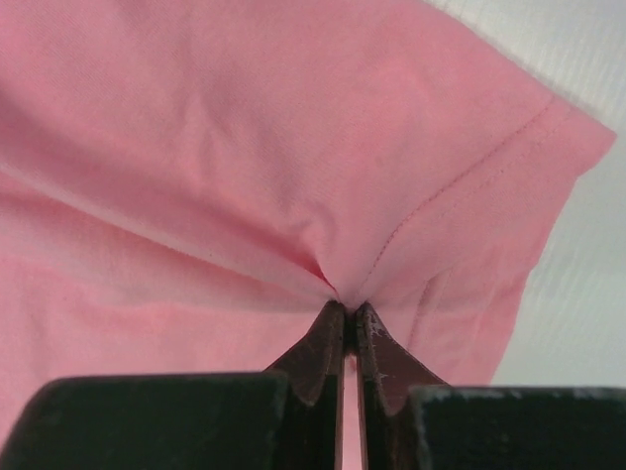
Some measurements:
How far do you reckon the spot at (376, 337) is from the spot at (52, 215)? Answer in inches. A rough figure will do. ~4 inches
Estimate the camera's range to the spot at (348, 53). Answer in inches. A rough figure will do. ~5 inches
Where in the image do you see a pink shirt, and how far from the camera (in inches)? (227, 145), 5 inches
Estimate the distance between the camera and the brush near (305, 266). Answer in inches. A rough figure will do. Not in this picture
